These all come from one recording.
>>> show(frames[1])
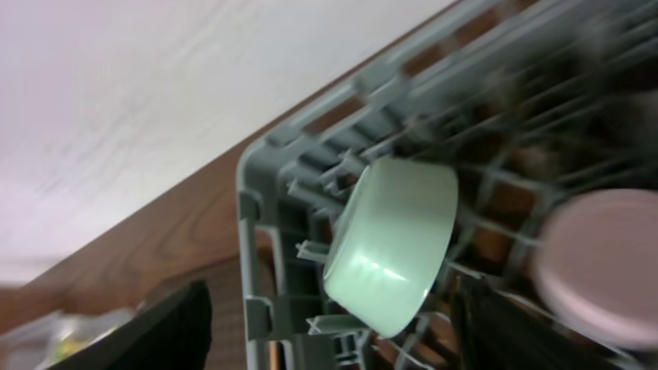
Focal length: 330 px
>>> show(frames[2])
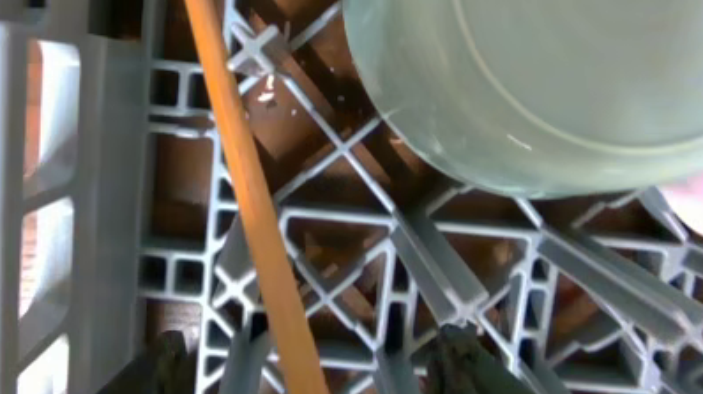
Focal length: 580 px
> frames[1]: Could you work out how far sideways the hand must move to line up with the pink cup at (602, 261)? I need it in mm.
Approximately 134 millimetres right.
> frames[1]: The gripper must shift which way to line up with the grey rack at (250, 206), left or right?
That's left.
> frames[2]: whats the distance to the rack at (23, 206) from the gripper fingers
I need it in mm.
roughly 76 millimetres
